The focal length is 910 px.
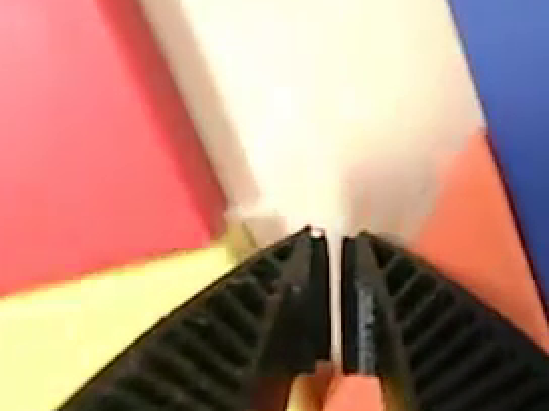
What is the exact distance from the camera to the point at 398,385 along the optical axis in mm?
104

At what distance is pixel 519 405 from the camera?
0.313 ft

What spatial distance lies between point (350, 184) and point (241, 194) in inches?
0.62

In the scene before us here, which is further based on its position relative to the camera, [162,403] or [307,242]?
[307,242]

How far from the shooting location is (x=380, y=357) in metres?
0.115

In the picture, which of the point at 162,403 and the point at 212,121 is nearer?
the point at 162,403

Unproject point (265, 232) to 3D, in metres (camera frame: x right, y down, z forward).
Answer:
(-0.001, 0.004, 0.134)

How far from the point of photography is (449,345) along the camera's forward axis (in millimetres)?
105

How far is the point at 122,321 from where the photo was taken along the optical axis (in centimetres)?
13.9

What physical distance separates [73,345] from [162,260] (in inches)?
0.85

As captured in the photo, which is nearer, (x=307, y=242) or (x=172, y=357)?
(x=172, y=357)

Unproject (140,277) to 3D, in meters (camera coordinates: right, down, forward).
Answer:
(-0.019, 0.010, 0.134)

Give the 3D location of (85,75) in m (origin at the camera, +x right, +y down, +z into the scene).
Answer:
(-0.024, -0.017, 0.120)

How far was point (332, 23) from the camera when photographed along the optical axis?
11.8 centimetres

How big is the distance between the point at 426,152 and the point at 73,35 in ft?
0.158

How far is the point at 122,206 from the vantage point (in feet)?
0.419

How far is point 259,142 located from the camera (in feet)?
0.418

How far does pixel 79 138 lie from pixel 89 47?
0.013 meters

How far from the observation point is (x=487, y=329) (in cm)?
10.7

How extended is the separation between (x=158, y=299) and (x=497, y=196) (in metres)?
0.051

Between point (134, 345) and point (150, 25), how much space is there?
0.042 m
